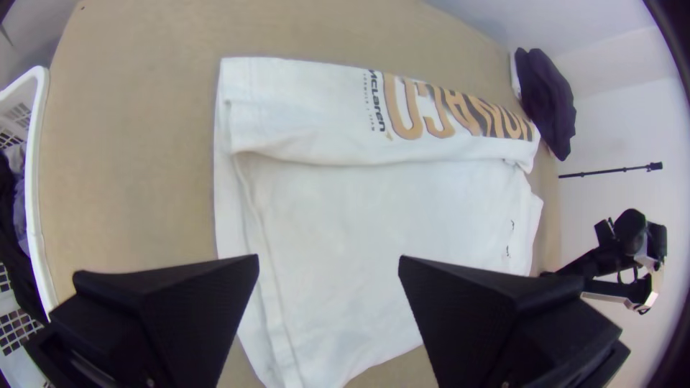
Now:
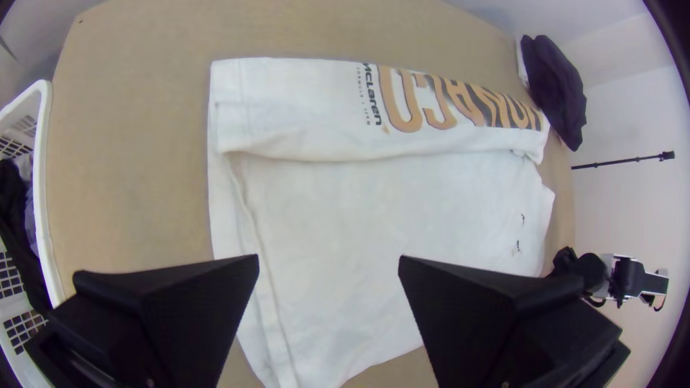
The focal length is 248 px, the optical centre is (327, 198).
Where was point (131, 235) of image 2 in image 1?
[130, 234]
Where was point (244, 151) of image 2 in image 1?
[256, 151]
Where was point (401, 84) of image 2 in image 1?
[404, 92]
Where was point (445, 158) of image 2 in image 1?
[443, 165]
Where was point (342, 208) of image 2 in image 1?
[347, 211]
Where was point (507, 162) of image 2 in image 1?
[499, 170]
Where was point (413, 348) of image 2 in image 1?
[411, 348]
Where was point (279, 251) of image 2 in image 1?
[285, 253]
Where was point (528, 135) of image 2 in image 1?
[520, 145]
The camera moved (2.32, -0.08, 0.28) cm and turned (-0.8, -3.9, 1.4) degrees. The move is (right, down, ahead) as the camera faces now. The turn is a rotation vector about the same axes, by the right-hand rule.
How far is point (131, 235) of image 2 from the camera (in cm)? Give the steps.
In image 1: (130, 234)
Lens distortion: too large to triangulate
Estimated depth ~ 18.8 cm
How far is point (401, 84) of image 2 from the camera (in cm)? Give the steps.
In image 1: (404, 92)
Lens distortion: too large to triangulate
Estimated depth ~ 28.8 cm
